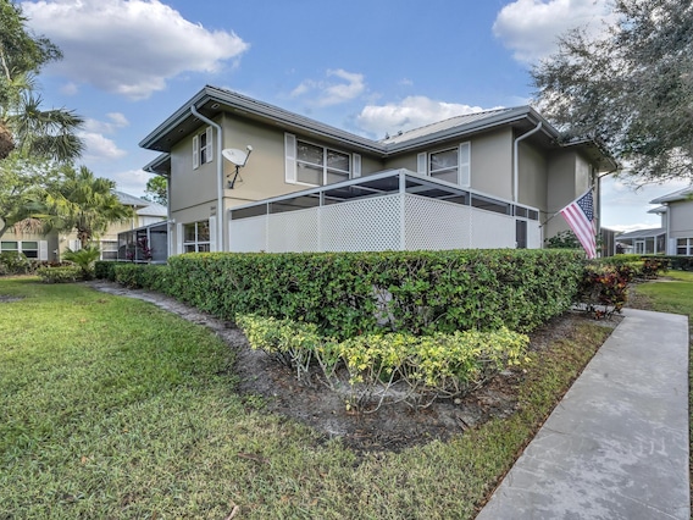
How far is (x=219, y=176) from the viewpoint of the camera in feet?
31.9

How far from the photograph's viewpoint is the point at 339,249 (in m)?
6.95

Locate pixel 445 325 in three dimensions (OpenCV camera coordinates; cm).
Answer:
(111, 73, 388)

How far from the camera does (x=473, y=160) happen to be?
36.4 feet

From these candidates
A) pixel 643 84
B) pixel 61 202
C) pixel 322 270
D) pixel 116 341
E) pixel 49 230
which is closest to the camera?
pixel 322 270

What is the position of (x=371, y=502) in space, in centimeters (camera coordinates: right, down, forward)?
(16, 149, 216)

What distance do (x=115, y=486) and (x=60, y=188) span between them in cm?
2225

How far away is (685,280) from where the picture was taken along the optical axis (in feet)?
46.3

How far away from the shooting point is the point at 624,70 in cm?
962

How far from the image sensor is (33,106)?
979cm

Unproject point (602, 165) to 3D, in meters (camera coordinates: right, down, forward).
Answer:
(11.75, -4.34, 15.76)

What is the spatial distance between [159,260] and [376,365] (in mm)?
14286

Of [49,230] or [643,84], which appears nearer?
[643,84]

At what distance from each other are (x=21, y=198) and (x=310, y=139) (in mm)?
17683

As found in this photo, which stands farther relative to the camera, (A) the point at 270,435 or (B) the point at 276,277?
(B) the point at 276,277

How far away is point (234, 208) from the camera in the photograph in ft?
31.8

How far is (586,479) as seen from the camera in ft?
7.72

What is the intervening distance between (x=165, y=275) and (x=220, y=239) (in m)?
1.70

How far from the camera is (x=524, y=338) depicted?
3.48 m

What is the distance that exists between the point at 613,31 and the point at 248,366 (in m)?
13.1

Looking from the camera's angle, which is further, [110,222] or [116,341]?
[110,222]

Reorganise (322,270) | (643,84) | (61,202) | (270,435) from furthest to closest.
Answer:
(61,202) > (643,84) > (322,270) > (270,435)

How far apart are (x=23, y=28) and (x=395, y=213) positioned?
35.4 feet
